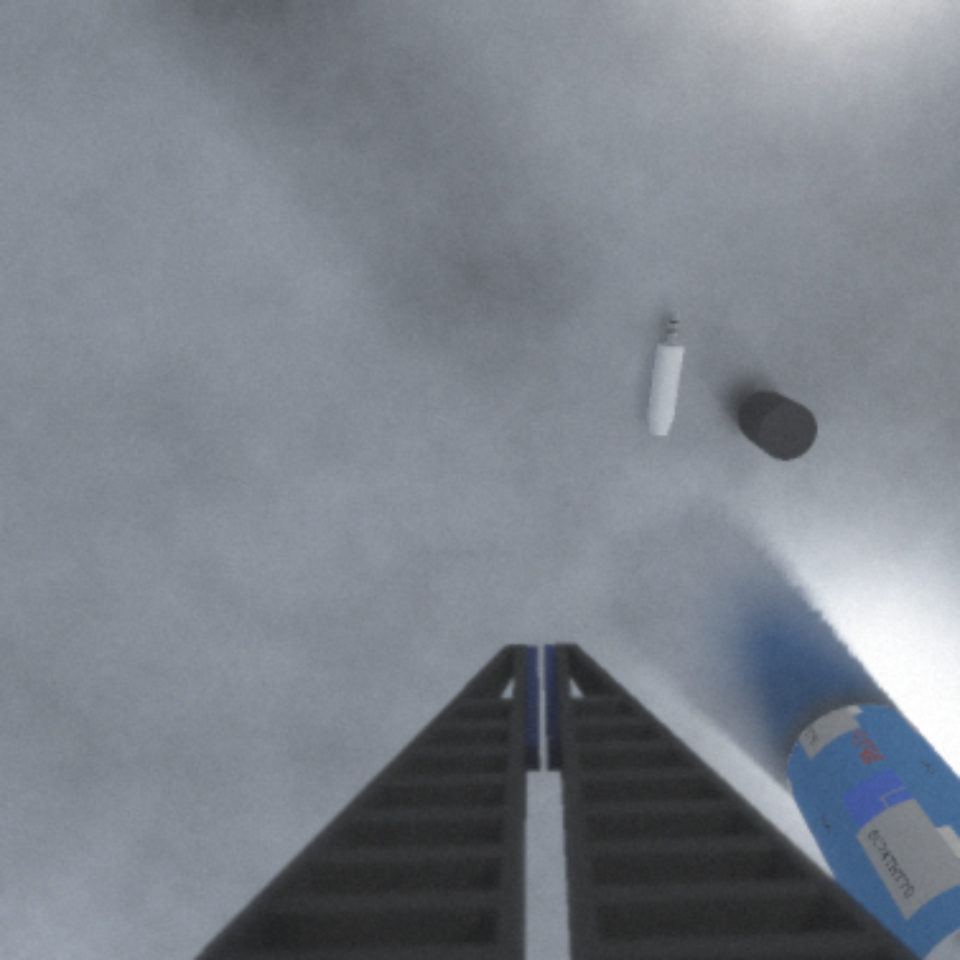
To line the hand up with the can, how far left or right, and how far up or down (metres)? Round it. 0.14 metres to the right / 0.14 metres down.
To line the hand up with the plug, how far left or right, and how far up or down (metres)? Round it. 0.05 metres to the right / 0.01 metres up.
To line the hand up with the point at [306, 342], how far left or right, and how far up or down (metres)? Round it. 0.09 metres to the left / 0.03 metres up.
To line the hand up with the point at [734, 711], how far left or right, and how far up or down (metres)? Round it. 0.09 metres to the right / 0.14 metres down.
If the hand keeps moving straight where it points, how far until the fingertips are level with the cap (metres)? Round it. 0.18 metres.
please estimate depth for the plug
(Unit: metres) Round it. 0.29 metres.
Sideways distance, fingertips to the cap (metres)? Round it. 0.09 metres to the right.
